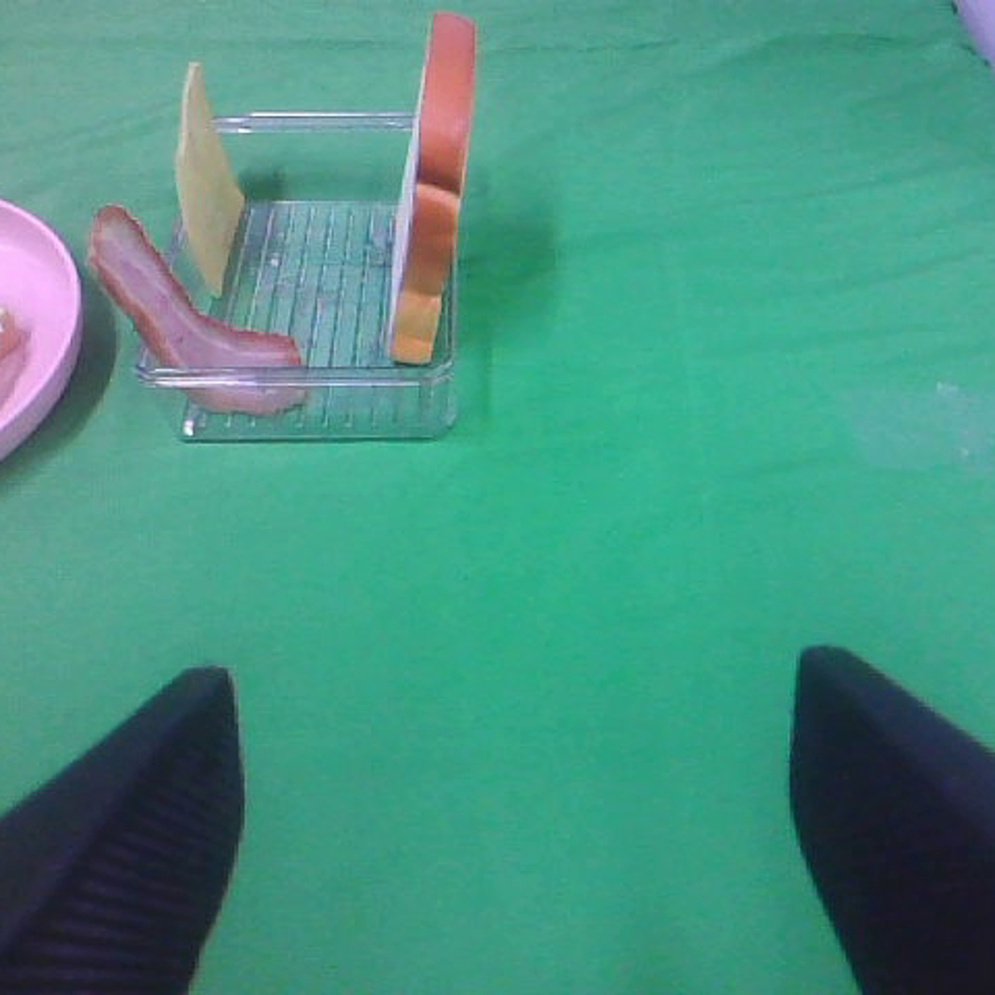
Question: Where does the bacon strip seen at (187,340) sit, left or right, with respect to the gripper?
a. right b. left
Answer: b.

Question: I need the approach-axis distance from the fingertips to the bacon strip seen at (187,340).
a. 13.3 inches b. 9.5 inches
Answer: a.

